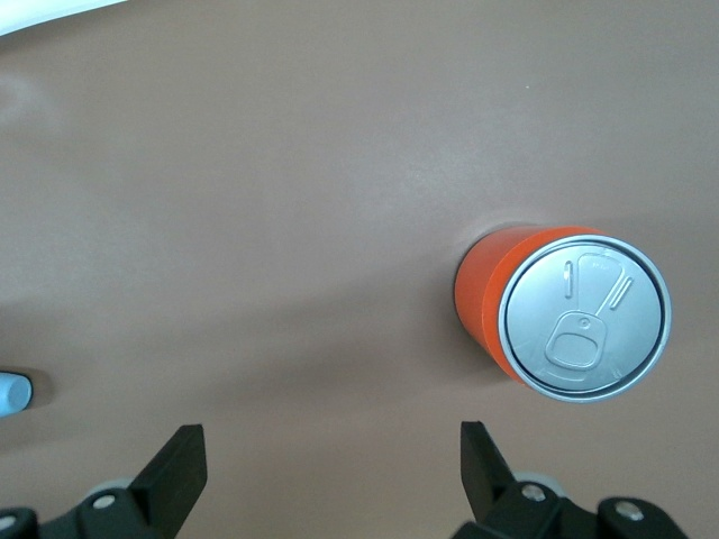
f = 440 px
viewer distance to the cup at [12, 393]: 63 cm
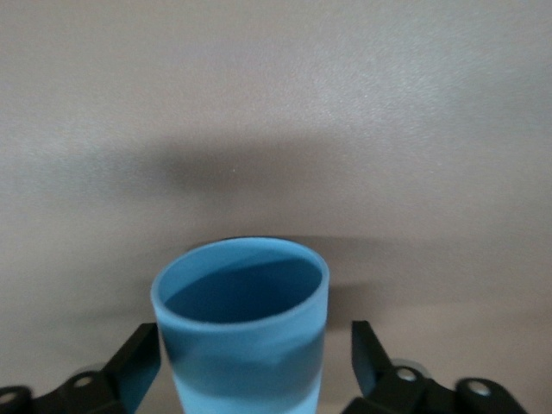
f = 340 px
viewer distance to the cup at [245, 335]: 12 cm
